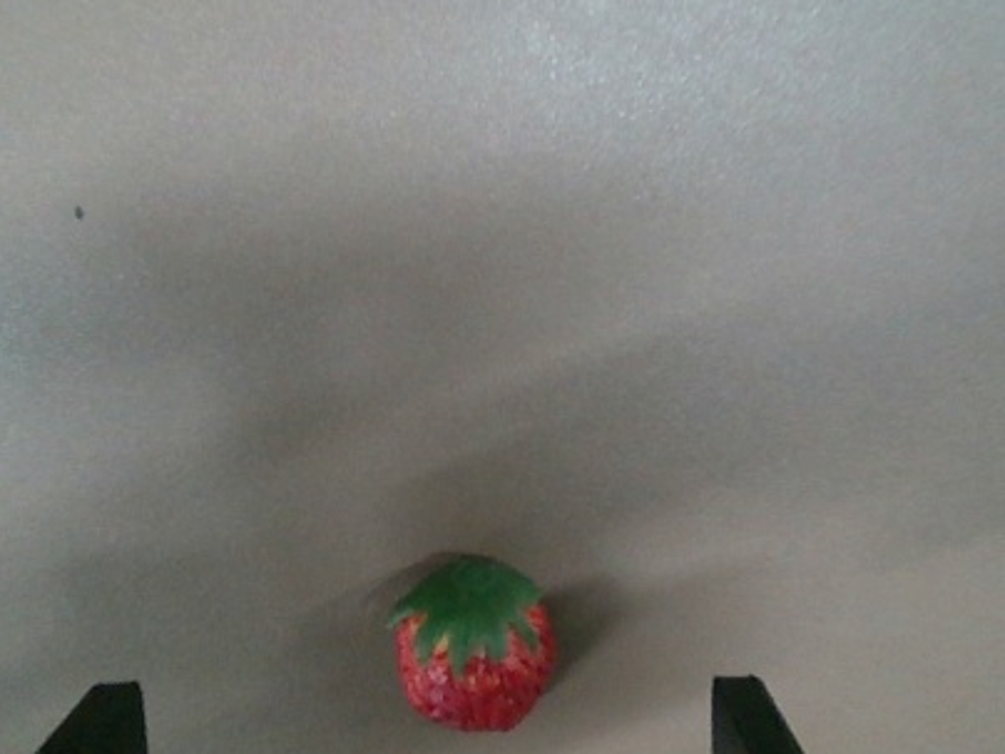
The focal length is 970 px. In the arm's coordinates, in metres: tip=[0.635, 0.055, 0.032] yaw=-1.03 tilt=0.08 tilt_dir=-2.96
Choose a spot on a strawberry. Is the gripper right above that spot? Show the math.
Strawberry: pixel (473, 638)
Going straight down, the gripper lands at: (439, 634)
Error right in the image ≈ 0.007 m
Error up in the image ≈ -0.001 m
Image right, in the arm's axes = (cos(yaw), sin(yaw)) = (cos(-1.03), sin(-1.03)) = (0.515, -0.857)
Image up, in the arm's axes = (-sin(yaw), cos(yaw)) = (0.857, 0.515)
Move = error right × image right + error up × image up = 0.007 × (0.515, -0.857) + (-0.001) × (0.857, 0.515) = (0.003, -0.007) m
New position = tip + move = (0.635, 0.055) + (0.003, -0.007) = (0.638, 0.048) m
Length of the move = √(0.003² + (-0.007)²) = 0.008 m
Lined up (within 0.02 m)? 0.008 < 0.02, so yes
